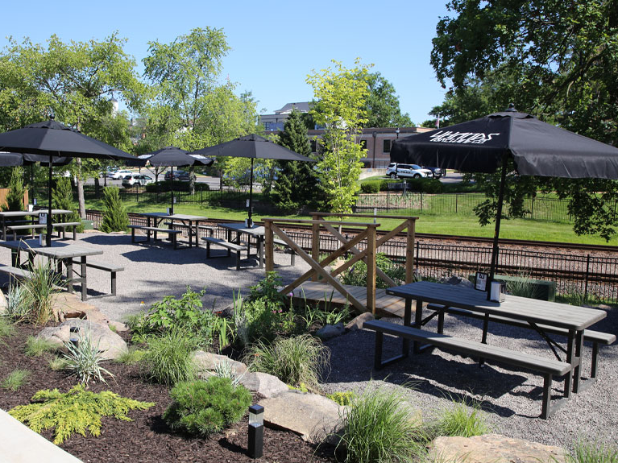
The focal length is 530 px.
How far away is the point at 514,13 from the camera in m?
11.5

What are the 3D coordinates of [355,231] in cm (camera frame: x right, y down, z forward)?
(184, 0, 2090)

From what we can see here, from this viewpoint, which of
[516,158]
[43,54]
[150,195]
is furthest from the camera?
[150,195]

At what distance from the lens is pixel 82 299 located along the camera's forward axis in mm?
8601

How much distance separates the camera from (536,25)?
11.5 m

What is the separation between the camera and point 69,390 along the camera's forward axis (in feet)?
14.5

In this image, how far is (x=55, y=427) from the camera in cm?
376

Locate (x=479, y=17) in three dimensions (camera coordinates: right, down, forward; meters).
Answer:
(3.71, -4.67, 11.55)

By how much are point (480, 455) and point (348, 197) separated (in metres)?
16.4

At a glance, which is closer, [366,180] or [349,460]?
[349,460]

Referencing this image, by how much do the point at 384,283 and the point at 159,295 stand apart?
13.0 ft

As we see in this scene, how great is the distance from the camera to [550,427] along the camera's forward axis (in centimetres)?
448

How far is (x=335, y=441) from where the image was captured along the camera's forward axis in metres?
3.74

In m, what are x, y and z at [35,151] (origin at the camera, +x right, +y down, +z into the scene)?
(-5.00, -1.46, 9.71)

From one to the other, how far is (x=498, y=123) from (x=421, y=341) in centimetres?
242

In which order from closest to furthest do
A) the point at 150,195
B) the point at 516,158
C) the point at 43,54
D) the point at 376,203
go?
the point at 516,158 → the point at 43,54 → the point at 376,203 → the point at 150,195

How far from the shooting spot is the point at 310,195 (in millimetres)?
31000

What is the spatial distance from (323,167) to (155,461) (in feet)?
59.1

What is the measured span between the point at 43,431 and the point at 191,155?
10.5 metres

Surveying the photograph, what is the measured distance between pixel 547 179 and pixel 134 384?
8.57 metres

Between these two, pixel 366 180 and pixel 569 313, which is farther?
pixel 366 180

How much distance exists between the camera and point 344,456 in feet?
12.0

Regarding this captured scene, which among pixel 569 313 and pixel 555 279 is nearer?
pixel 569 313
